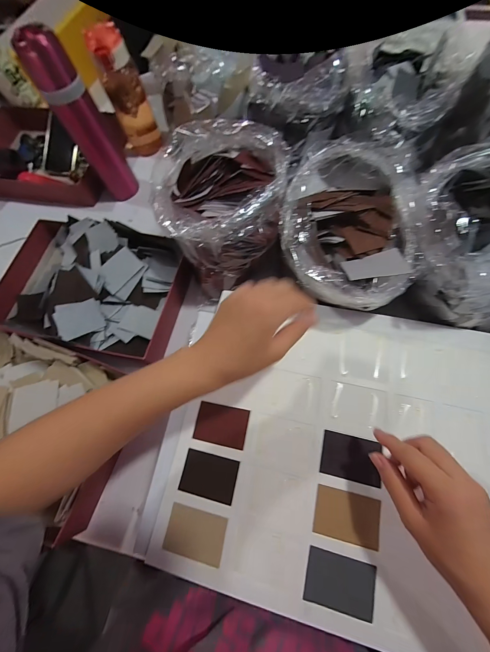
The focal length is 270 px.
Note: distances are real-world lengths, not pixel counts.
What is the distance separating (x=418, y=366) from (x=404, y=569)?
0.22 metres

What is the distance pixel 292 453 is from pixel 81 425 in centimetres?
22.8

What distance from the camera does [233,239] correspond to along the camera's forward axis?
338mm

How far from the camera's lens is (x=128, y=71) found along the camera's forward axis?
491 millimetres

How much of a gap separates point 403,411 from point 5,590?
15.19 inches

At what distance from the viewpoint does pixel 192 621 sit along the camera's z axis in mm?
294

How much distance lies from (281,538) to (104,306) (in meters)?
0.40

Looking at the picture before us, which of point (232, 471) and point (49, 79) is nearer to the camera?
point (232, 471)

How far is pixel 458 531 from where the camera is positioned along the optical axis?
204mm

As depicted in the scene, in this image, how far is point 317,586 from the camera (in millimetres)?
280

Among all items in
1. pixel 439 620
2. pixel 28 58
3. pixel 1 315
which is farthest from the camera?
pixel 1 315

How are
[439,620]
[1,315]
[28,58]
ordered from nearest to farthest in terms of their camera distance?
[439,620] → [28,58] → [1,315]

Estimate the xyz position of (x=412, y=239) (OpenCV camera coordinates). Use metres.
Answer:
(0.205, -0.107, 0.333)

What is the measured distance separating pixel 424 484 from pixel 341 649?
0.23m

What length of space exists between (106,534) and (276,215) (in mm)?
481

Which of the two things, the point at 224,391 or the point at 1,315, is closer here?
the point at 224,391

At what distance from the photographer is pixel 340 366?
356 mm

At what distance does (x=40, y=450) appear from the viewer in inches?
8.18

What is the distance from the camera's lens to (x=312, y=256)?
341mm

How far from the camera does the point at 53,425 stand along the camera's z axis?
0.21 m

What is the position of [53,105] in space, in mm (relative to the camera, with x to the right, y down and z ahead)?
(-289, -333, 410)

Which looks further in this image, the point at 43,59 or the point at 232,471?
the point at 43,59

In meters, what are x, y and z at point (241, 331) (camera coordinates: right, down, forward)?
(-0.003, 0.005, 0.226)
